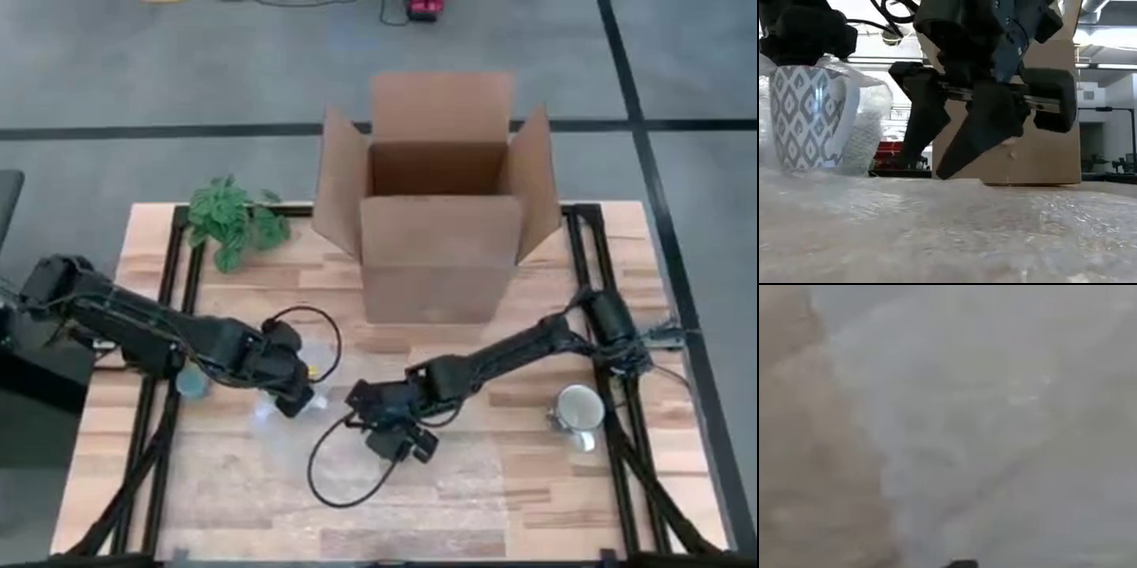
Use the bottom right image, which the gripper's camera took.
Q: I'd like the distance from the camera to pixel x=937, y=555.
A: 13.3 centimetres
Q: Depth of pixel x=868, y=419 from the viewer?
A: 13.7 centimetres
Q: Give an estimate of the distance between pixel x=923, y=405 and pixel x=1104, y=478.
A: 4.3 centimetres
Q: distance pixel x=935, y=452 and pixel x=945, y=423
A: 0.7 centimetres
